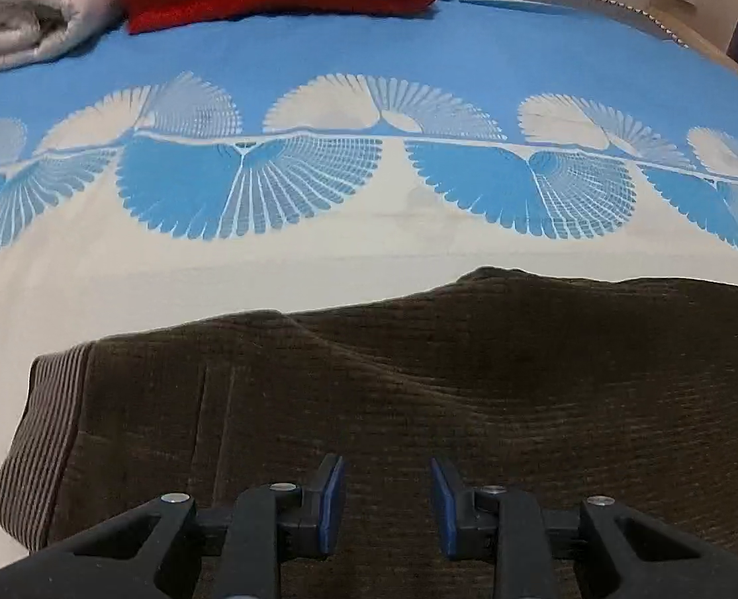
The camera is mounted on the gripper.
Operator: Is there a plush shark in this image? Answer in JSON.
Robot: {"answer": false}
Operator: Give the pixel coordinates of the ribbed striped waistband. Answer in JSON.
Robot: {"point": [42, 442]}
Operator: How far is point 140,48 from me, looking through this camera (cm)? Answer in JSON.
Robot: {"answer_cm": 68.1}
